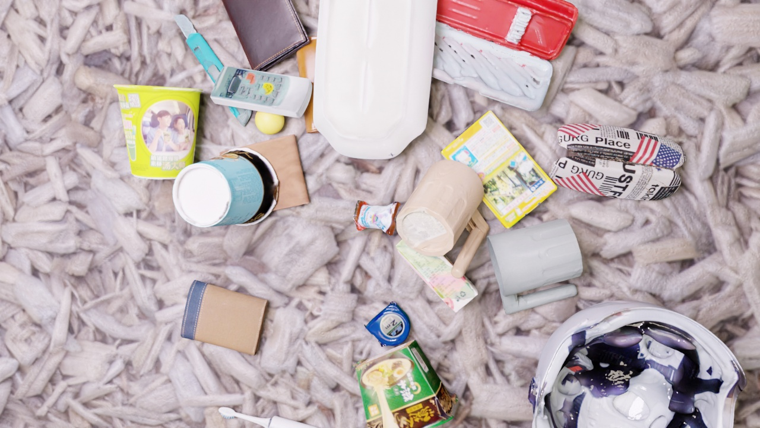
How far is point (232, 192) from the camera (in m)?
0.661
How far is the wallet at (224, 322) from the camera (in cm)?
79.2
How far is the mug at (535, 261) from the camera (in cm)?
72.7
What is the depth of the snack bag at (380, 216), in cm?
73.4
